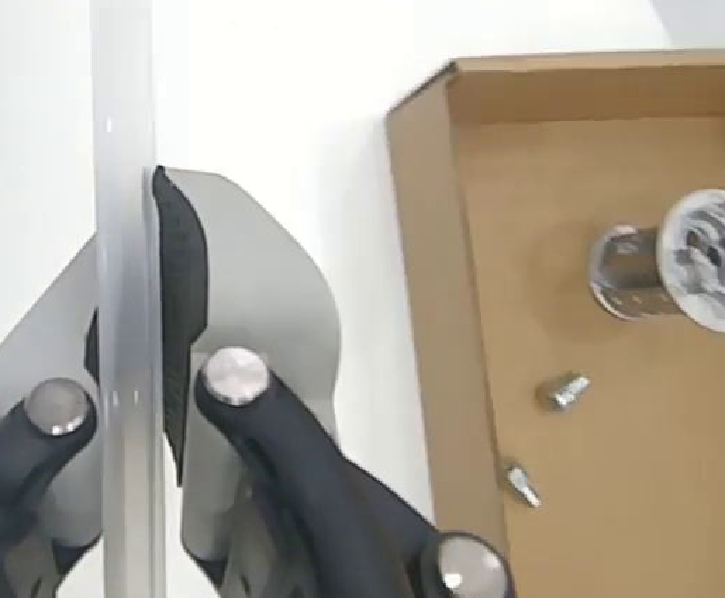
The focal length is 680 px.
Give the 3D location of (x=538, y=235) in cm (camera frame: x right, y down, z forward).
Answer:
(8.1, -2.9, 35.1)

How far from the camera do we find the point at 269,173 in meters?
0.314

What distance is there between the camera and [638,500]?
36.1 cm

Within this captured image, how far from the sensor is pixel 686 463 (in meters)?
0.370

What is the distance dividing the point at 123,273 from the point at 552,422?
0.920 feet

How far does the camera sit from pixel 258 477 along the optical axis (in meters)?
0.083

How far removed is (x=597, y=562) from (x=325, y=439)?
0.993 feet

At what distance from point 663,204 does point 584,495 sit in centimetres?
14.5

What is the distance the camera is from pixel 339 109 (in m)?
0.326

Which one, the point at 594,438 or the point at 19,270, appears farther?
the point at 594,438

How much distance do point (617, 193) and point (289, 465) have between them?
322 mm

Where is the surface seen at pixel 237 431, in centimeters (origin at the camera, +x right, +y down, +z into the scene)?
(-1.5, 1.6, 8.3)

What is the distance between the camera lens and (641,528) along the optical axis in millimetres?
360

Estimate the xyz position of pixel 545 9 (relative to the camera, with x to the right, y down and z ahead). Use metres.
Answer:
(0.096, -0.148, 0.363)

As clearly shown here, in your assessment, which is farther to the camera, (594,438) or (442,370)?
(594,438)

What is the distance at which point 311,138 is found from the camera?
0.321 meters

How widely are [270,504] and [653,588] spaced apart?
328mm

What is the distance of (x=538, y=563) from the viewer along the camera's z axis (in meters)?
0.341

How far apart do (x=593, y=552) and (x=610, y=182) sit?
169mm

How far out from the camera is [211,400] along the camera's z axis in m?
0.084
